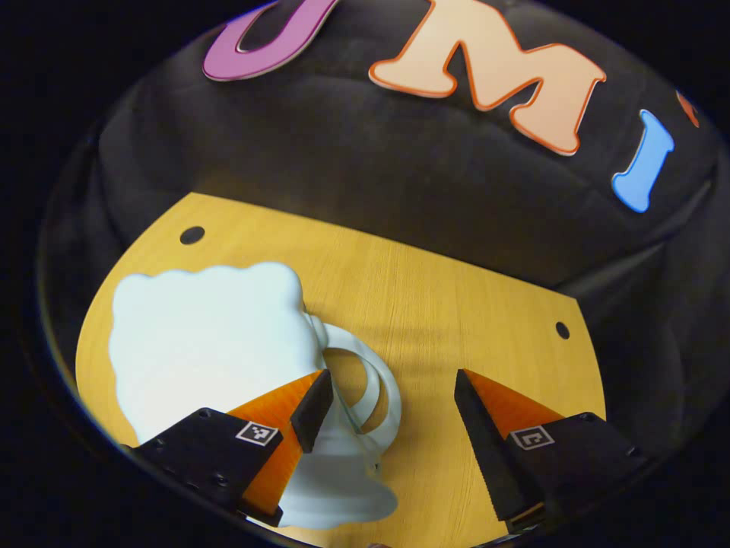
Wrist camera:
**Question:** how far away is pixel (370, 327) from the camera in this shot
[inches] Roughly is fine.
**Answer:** 13 inches.

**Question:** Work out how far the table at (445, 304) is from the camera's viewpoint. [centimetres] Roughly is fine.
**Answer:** 39 centimetres.

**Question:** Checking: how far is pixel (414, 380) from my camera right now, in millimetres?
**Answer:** 281 millimetres.

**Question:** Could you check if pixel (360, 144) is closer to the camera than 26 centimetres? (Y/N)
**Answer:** N.

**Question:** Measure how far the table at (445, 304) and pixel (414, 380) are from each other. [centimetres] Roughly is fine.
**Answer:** 16 centimetres.

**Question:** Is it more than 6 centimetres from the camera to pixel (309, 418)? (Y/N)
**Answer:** Y.

